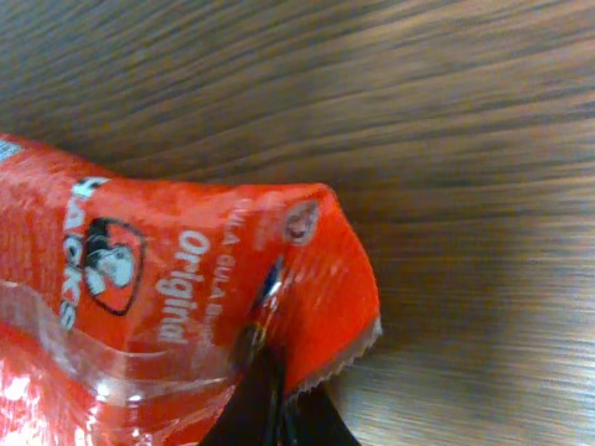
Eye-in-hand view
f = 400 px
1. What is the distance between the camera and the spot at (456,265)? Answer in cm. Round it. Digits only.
7
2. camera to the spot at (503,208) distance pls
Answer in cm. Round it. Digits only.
7
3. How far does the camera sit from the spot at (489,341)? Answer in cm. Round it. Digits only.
7
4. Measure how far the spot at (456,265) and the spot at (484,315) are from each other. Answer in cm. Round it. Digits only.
1
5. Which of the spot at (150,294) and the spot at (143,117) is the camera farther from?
spot at (143,117)
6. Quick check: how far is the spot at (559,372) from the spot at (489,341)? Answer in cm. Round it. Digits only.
1
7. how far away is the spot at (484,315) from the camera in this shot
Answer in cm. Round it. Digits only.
7
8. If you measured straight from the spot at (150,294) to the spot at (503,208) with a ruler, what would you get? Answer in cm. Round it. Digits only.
6
